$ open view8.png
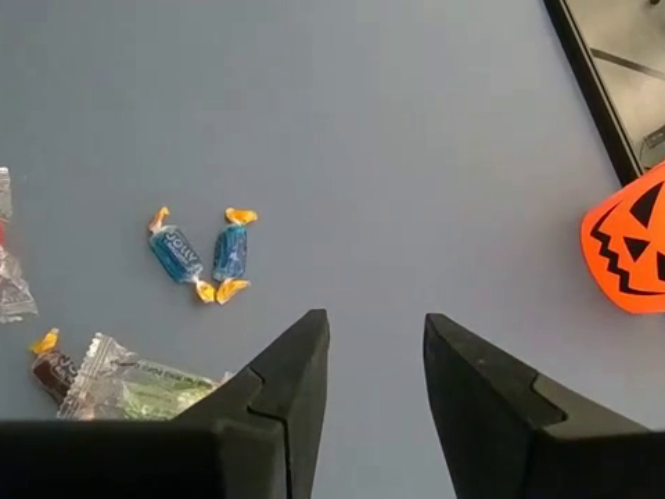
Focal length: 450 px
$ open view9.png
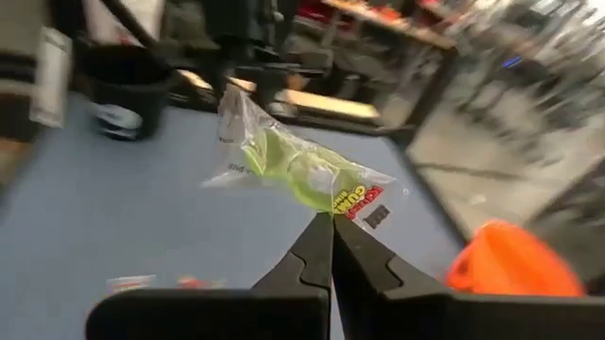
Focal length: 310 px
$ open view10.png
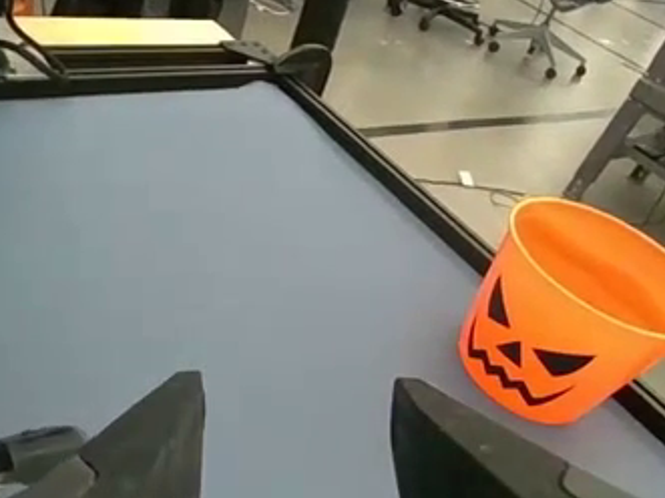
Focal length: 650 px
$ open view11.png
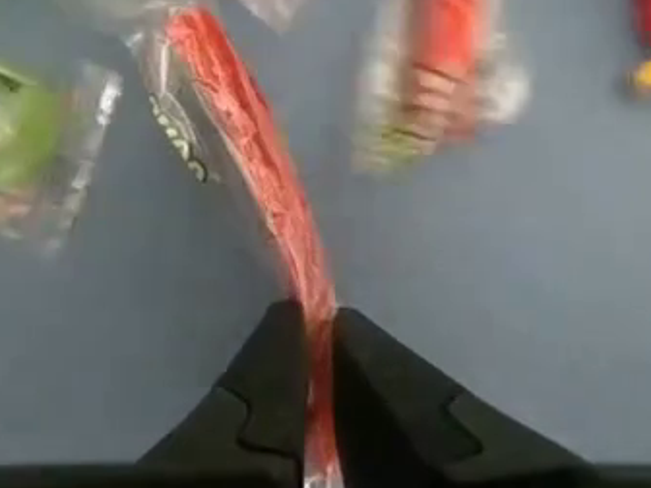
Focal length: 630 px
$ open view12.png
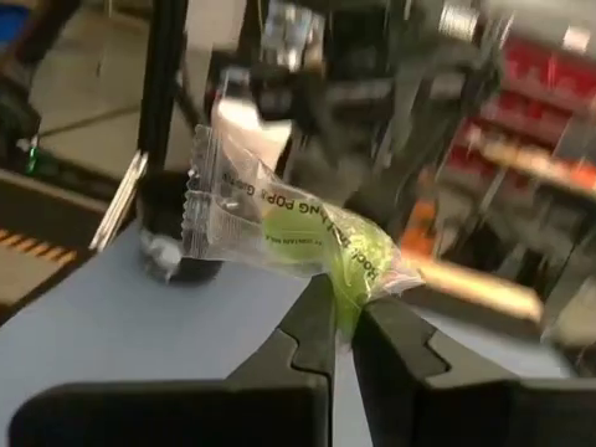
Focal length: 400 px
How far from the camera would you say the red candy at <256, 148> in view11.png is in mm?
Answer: 109
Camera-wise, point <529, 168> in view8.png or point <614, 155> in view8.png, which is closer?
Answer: point <529, 168> in view8.png
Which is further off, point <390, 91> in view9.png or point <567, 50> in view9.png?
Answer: point <567, 50> in view9.png
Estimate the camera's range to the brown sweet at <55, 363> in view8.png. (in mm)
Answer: 197
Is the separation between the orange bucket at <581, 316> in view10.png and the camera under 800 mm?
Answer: Yes.
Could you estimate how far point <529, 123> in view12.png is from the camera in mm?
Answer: 3431
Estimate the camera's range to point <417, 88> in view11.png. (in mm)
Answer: 118
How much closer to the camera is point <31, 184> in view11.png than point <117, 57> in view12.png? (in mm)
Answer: 4247
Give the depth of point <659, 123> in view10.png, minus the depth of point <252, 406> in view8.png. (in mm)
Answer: 2925
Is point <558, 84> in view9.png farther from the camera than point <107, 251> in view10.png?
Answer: Yes.
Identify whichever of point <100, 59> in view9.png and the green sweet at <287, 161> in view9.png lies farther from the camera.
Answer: point <100, 59> in view9.png
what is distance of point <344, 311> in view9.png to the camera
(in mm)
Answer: 83
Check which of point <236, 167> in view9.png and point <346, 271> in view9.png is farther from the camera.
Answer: point <236, 167> in view9.png
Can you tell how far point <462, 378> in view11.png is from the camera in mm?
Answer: 121
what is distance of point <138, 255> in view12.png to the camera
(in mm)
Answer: 564
